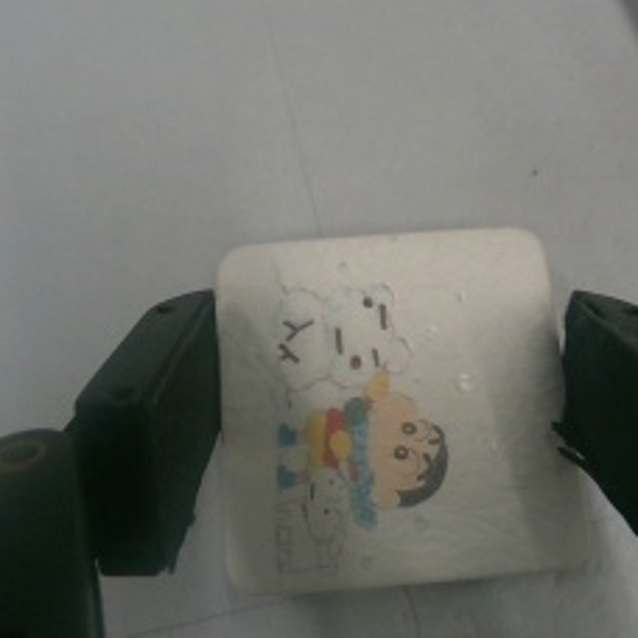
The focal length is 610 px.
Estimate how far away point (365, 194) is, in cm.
12.6
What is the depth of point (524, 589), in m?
0.105
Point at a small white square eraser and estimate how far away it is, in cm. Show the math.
Pixel: (401, 482)
Edge pixels: (382, 235), (408, 584)
Size in pixels = sqrt((408 - 382)^2 + (584 - 235)^2) = 350 px
True size ≈ 5.0 cm
Depth = focal length * true size / size in pixels = 610 * 5.0 / 350 = 8.7 cm
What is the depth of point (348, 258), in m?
0.093
